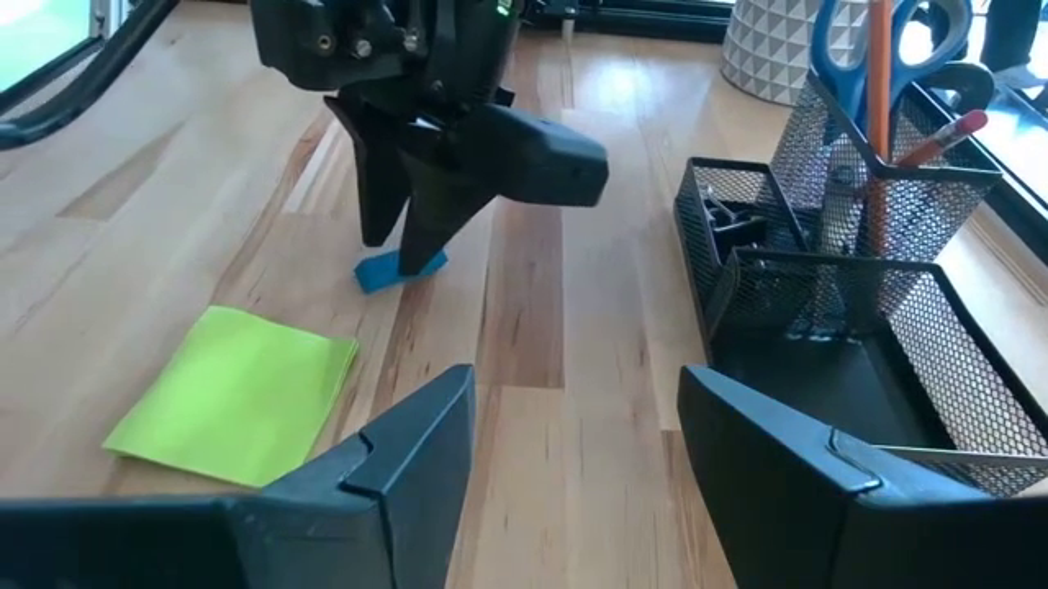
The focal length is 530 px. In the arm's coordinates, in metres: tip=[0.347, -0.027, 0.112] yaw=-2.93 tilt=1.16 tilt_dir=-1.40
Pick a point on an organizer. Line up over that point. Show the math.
Organizer: pixel (845, 334)
Where the gripper would land: (536, 582)
Gap right in the picture ≈ 0.166 m
Gap up in the picture ≈ 0.125 m
Picture right, in the arm's axes = (cos(yaw), sin(yaw)) = (cos(-2.93), sin(-2.93)) = (-0.978, -0.210)
Picture up, in the arm's axes = (-sin(yaw), cos(yaw)) = (0.210, -0.978)
Move = gap right × picture right + gap up × picture up = 0.166 × (-0.978, -0.210) + 0.125 × (0.210, -0.978) = (-0.136, -0.157) m
Goal = tip + move = (0.347, -0.027) + (-0.136, -0.157) = (0.211, -0.184) m
Length of the move = √((-0.136)² + (-0.157)²) = 0.208 m
Already lined up (within 0.02 m)? 0.208 ≥ 0.02, so no
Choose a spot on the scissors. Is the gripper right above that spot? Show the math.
Scissors: pixel (842, 79)
Where the gripper would land: (536, 582)
Gap right in the picture ≈ 0.141 m
Gap up in the picture ≈ 0.195 m
Picture right, in the arm's axes = (cos(yaw), sin(yaw)) = (cos(-2.93), sin(-2.93)) = (-0.978, -0.210)
Picture up, in the arm's axes = (-sin(yaw), cos(yaw)) = (0.210, -0.978)
Move = gap right × picture right + gap up × picture up = 0.141 × (-0.978, -0.210) + 0.195 × (0.210, -0.978) = (-0.097, -0.220) m
Goal = tip + move = (0.347, -0.027) + (-0.097, -0.220) = (0.250, -0.247) m
Length of the move = √((-0.097)² + (-0.220)²) = 0.240 m
Lined up (within 0.02 m)? 0.240 ≥ 0.02, so no
